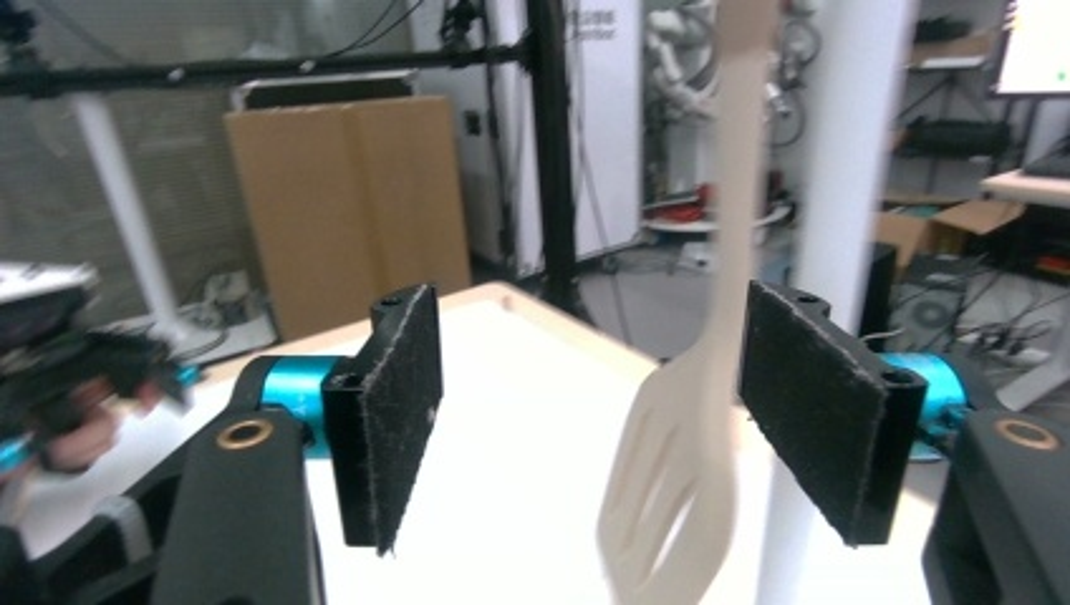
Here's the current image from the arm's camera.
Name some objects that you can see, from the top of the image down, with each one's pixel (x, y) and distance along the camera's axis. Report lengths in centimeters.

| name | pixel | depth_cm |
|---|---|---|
| brown cardboard box | [977, 46] | 223.9 |
| black metal frame | [541, 49] | 138.2 |
| white pole | [94, 117] | 187.8 |
| brown cardboard box | [352, 205] | 196.3 |
| brown cardboard box | [950, 230] | 202.2 |

